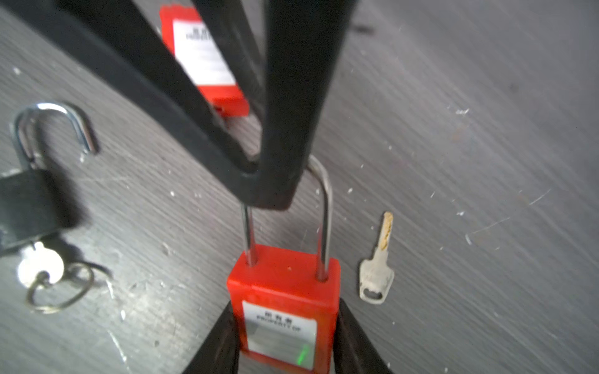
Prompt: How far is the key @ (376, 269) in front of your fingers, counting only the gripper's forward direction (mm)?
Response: Approx. 33 millimetres.

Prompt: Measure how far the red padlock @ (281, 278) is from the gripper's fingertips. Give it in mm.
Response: Approx. 26 millimetres.

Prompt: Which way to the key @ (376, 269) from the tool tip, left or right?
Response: Right.

